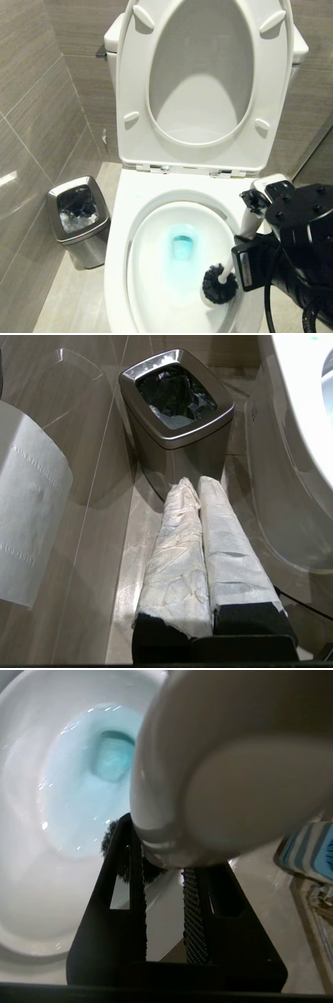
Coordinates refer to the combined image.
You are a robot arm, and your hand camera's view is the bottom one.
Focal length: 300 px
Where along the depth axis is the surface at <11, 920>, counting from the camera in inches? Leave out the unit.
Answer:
13.8
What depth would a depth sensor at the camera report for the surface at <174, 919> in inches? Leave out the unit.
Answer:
11.5
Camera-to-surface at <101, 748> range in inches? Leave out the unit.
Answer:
18.0
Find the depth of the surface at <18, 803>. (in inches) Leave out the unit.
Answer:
15.5
